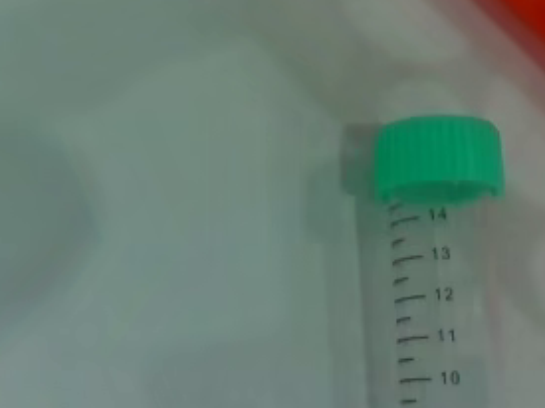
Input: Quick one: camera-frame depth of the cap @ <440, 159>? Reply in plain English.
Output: The cap @ <440, 159> is at a depth of 18 centimetres.
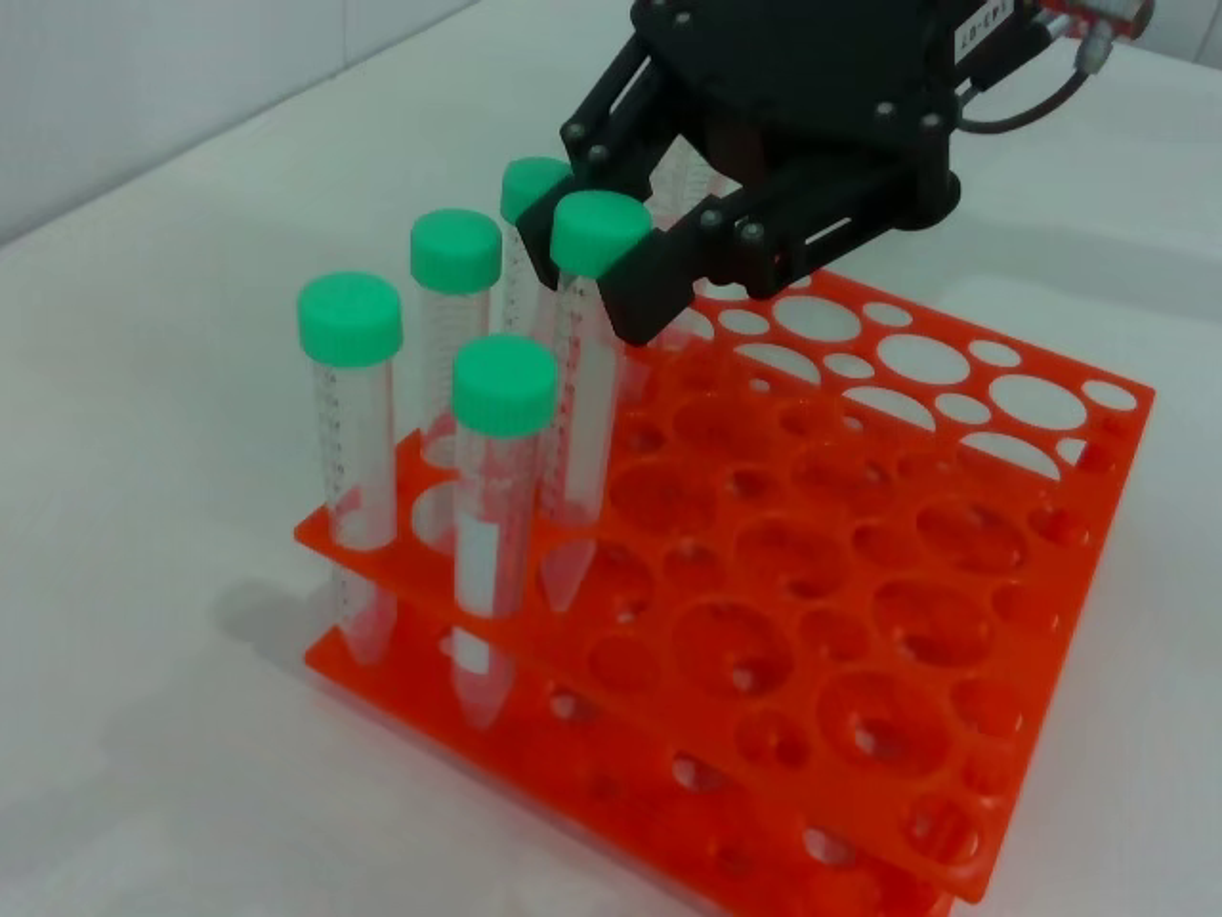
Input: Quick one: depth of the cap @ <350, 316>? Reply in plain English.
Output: The cap @ <350, 316> is at a depth of 23 centimetres.
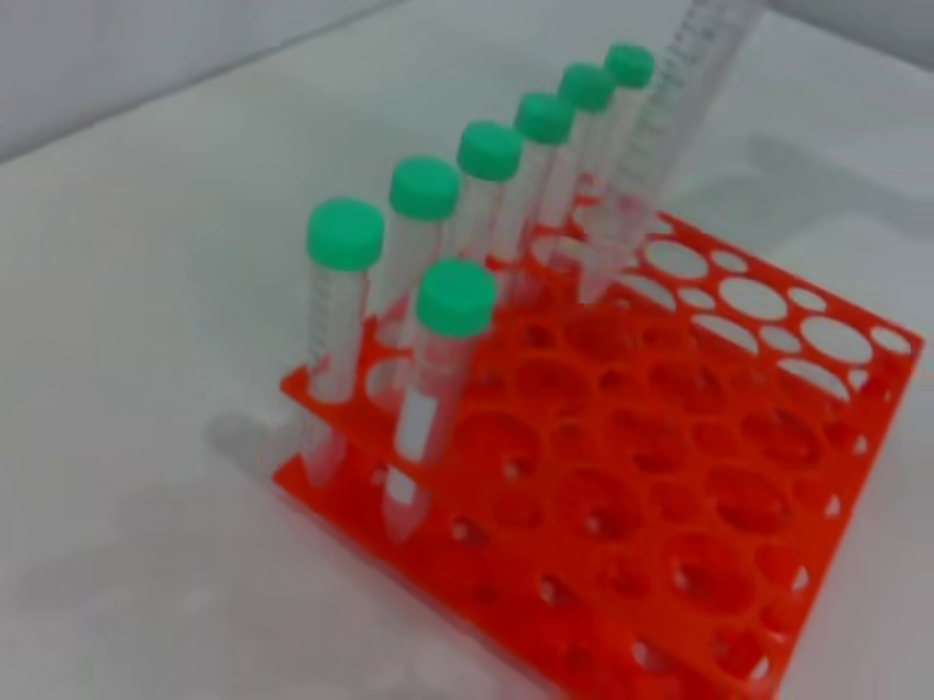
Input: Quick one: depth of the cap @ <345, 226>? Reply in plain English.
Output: The cap @ <345, 226> is at a depth of 24 centimetres.
